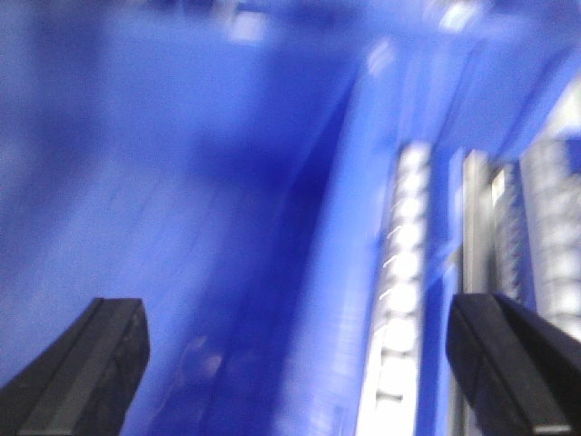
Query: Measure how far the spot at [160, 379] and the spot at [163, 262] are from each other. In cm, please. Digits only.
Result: 9.6
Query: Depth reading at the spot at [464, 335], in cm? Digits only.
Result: 10.4
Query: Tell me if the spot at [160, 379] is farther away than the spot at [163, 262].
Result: no
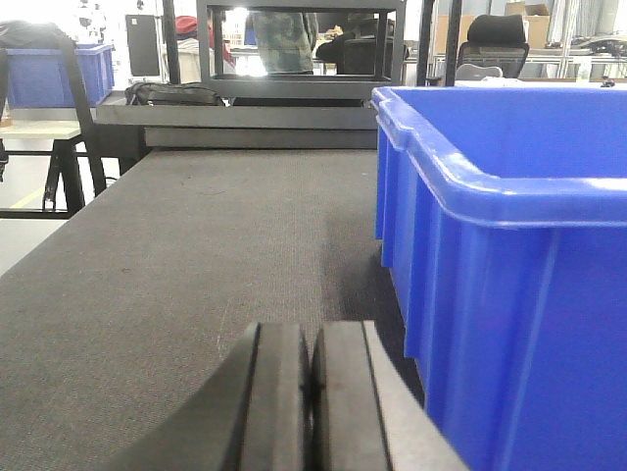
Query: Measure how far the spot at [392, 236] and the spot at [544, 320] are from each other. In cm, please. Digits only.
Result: 25.8
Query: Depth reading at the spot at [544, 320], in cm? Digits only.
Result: 20.4
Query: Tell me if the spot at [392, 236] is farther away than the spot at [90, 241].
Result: no
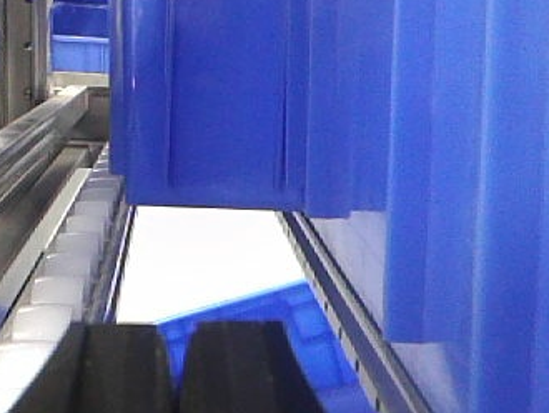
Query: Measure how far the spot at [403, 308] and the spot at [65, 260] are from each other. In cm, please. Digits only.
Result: 22.1
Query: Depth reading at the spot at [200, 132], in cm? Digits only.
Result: 52.3
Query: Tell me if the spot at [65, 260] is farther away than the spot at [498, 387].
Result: yes
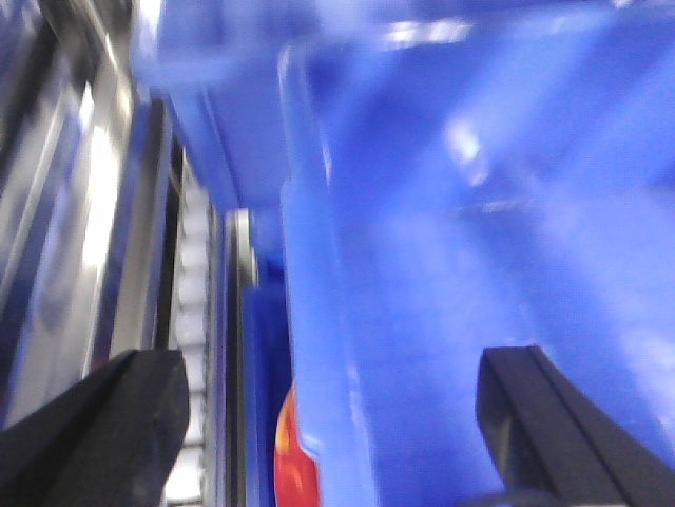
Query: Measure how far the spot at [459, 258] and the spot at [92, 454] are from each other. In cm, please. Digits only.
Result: 35.8
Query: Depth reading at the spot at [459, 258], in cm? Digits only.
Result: 41.1
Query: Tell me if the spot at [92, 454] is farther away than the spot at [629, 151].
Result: no
